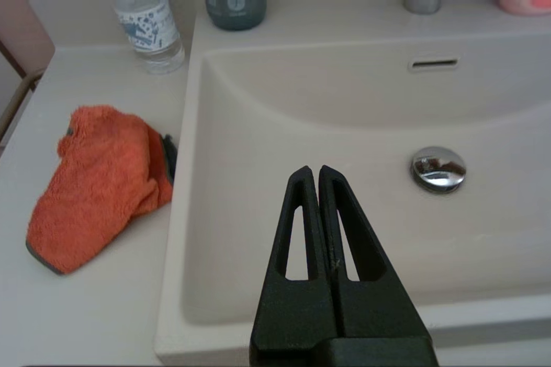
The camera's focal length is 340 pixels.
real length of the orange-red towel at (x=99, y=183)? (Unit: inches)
It measures roughly 6.3 inches.
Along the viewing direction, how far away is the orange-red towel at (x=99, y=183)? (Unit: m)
It's roughly 0.310 metres from the lens.
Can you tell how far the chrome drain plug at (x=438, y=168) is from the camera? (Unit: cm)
The depth is 43.9 centimetres.
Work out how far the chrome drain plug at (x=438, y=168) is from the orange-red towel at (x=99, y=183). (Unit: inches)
Best guess: 15.3 inches.
